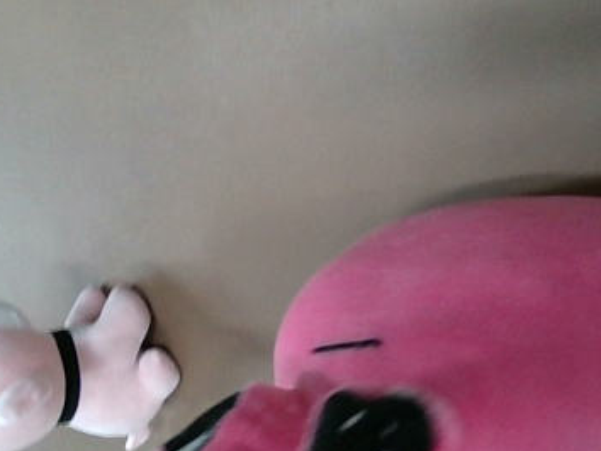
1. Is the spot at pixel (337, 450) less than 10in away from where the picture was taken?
Yes.
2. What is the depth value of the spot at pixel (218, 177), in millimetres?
I'd estimate 417mm.
